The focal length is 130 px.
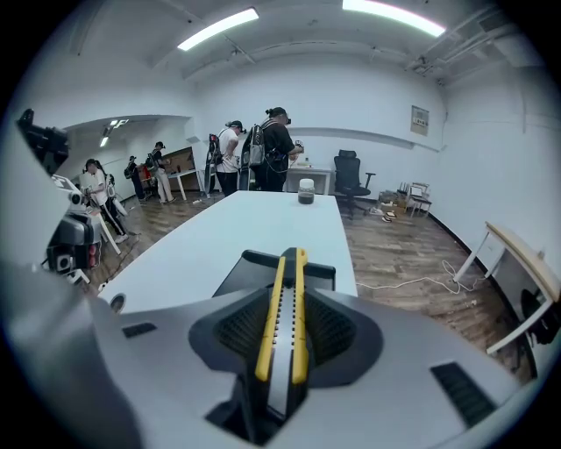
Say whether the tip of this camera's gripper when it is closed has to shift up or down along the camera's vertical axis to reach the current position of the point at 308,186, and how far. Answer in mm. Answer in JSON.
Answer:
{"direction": "up", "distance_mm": 217}

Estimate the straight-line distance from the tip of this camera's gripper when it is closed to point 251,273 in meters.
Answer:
0.074

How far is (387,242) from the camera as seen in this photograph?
1472mm

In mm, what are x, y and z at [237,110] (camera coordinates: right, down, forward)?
(-987, -2396, 2228)

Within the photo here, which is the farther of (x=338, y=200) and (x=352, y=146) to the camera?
(x=338, y=200)

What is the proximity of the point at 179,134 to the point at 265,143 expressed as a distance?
133.87 inches

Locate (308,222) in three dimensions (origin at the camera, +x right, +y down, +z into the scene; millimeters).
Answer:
(87, -4, 462)

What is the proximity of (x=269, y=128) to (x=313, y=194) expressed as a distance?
0.889 metres

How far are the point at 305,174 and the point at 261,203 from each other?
2362 millimetres

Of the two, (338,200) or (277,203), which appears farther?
(338,200)

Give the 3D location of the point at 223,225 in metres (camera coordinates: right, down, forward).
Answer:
(-0.215, 0.008, 0.446)

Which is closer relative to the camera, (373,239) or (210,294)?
(210,294)

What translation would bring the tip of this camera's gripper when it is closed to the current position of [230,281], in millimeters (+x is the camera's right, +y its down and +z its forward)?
(-62, 23, 49)

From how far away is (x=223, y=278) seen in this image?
0.841ft

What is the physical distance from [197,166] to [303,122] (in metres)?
2.865

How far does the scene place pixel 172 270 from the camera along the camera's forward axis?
261 millimetres

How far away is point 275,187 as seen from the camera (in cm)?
129.6

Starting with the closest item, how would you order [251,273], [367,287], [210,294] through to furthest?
[251,273], [210,294], [367,287]

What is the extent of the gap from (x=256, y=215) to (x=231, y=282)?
1.231 ft

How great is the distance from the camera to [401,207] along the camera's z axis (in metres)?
2.231

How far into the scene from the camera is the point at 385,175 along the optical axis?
233.0 centimetres

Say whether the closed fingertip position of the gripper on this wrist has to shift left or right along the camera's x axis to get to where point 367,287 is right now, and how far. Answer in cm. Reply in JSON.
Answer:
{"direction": "right", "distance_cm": 72.6}

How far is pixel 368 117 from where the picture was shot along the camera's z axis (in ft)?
5.990

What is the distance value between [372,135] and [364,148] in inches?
12.31

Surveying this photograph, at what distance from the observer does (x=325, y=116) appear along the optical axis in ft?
6.606

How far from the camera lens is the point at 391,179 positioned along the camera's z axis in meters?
2.321

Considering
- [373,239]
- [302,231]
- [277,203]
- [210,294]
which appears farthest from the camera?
[373,239]
